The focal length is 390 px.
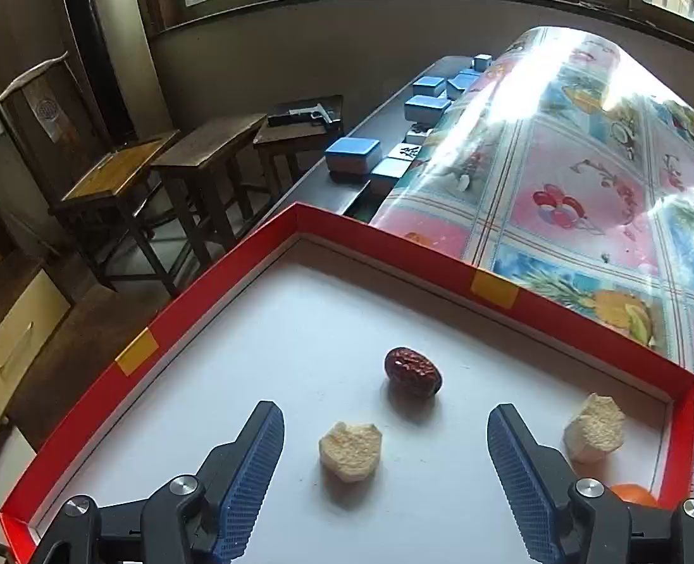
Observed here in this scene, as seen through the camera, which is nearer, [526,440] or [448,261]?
[526,440]

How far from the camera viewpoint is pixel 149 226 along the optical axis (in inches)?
66.13

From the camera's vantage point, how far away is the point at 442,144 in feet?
0.99

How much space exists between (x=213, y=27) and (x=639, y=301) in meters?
1.75

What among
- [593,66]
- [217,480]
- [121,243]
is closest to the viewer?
[217,480]

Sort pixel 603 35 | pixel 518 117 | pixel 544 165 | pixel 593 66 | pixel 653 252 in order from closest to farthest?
pixel 653 252 → pixel 544 165 → pixel 518 117 → pixel 593 66 → pixel 603 35

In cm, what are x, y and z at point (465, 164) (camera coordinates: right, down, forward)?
(8.9, -9.2, 28.1)

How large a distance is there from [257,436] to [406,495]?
0.08 m

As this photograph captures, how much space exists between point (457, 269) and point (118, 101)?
1.69 meters

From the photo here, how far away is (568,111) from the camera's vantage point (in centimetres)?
31.3

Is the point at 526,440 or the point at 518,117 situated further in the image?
the point at 518,117

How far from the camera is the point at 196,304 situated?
205mm

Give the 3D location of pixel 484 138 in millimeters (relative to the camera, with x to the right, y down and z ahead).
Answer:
(112, -122, 295)

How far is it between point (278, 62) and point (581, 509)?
1627mm

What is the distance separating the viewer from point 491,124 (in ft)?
1.00

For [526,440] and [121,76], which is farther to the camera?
[121,76]

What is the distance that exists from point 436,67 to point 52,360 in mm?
911

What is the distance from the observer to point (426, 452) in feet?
0.51

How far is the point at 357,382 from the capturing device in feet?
0.60

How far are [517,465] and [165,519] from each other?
0.08 m

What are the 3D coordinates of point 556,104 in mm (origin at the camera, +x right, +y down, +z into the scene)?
(201, -183, 318)

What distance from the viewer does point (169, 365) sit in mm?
198

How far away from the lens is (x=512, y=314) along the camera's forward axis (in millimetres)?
194
